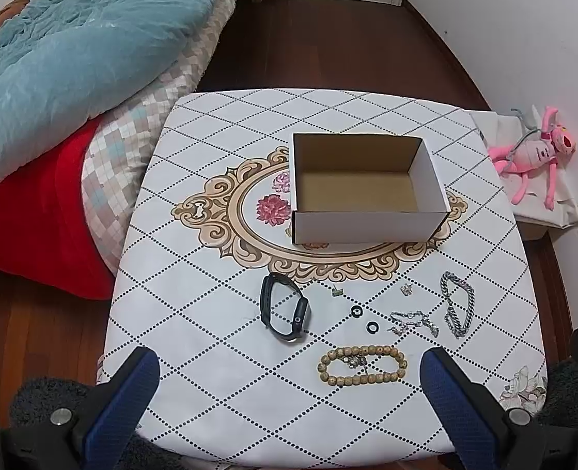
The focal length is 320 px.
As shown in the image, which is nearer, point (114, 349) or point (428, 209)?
point (114, 349)

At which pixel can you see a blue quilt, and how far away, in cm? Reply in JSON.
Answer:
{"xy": [68, 60], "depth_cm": 37.5}

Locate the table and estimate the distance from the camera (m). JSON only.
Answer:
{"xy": [208, 396], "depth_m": 0.298}

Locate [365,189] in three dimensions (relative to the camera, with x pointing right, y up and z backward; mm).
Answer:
(105, 63, -425)

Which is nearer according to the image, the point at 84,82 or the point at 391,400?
the point at 391,400

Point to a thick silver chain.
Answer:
[458,303]

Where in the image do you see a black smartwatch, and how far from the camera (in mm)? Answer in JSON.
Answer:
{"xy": [285, 309], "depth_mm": 348}

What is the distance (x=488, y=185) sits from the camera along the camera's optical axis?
438mm

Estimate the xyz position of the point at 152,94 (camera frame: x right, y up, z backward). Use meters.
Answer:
(-0.259, 0.273, -0.526)

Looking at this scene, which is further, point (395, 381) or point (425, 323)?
point (425, 323)

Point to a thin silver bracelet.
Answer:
(415, 321)

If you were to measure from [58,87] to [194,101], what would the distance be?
0.836 ft

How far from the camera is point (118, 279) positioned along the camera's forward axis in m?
0.362

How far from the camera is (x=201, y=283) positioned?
36.2 centimetres

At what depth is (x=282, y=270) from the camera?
14.60 inches

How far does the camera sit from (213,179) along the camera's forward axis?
0.438 metres

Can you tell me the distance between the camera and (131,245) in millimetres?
385

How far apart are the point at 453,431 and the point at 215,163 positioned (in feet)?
1.455

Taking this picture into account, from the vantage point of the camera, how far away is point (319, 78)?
1.298m

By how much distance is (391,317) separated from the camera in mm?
342

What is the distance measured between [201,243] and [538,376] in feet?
1.589

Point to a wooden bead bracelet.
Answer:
(360,365)

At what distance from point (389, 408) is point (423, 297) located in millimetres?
138
